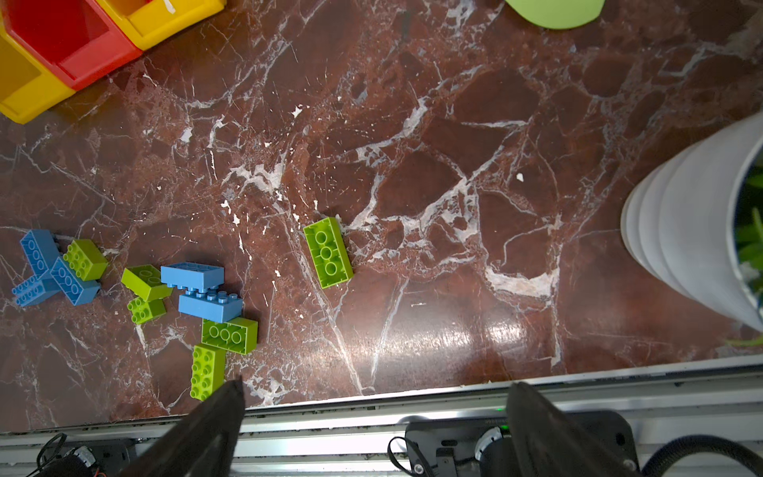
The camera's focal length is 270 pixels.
### Report the point-to-point distance between the studded blue brick at column 80, row 290 and the blue lego at column 218, row 307.
[A] 115.5 cm
[B] 53.9 cm
[C] 25.1 cm
C

### 8.5 cm: is the green brick at column 322, row 234 wider than that?
[A] Yes
[B] No
B

### Measure longest side of the green brick at column 322, row 234.
[A] 13.5 cm
[B] 3.2 cm
[C] 6.5 cm
C

### Depth of the blue lego at column 218, row 307 from the viewer?
[A] 14.3 cm
[B] 143.1 cm
[C] 30.8 cm
[D] 66.4 cm
C

### From the camera's point of view, which is nearer: the green brick at column 322, row 234 or the studded blue brick at column 80, row 290?
[A] the green brick
[B] the studded blue brick
A

